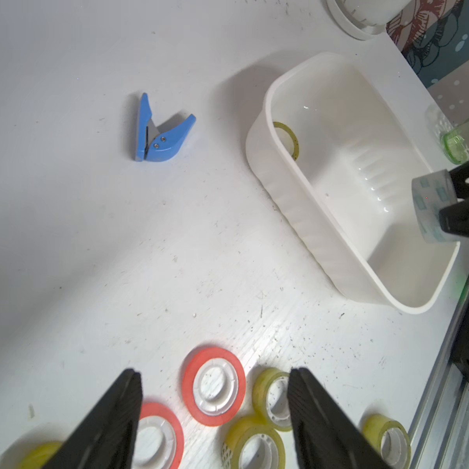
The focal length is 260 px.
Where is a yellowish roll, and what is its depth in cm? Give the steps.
Location: (251, 428)
Opposite edges: (224, 442), (282, 442)
Apparent size = 282 - 224 = 58 px
Physical size ≈ 4.8 cm
Depth = focal length × physical size / apparent size = 260 × 4.8 / 58 = 21.5 cm
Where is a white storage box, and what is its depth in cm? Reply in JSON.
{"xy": [339, 192], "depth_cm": 32.7}
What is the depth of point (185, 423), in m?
0.210
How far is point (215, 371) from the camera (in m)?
0.226
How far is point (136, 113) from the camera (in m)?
0.255
